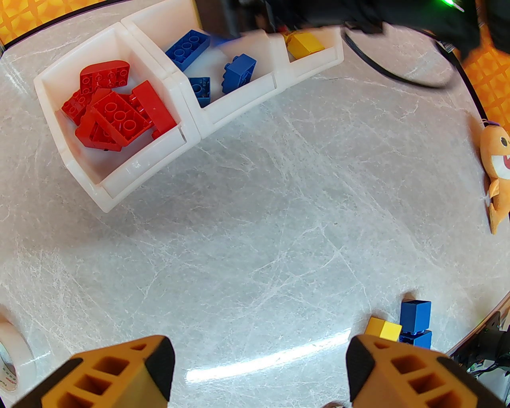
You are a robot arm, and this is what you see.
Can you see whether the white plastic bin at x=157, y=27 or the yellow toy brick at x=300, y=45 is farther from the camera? yellow toy brick
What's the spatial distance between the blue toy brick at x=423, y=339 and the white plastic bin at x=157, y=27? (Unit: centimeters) 53.1
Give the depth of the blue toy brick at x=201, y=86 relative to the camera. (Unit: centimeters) 27.1
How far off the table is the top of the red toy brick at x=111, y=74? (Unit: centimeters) 4.7
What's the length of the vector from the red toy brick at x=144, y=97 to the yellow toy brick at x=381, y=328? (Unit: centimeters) 35.6
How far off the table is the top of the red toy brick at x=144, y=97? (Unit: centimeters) 5.4
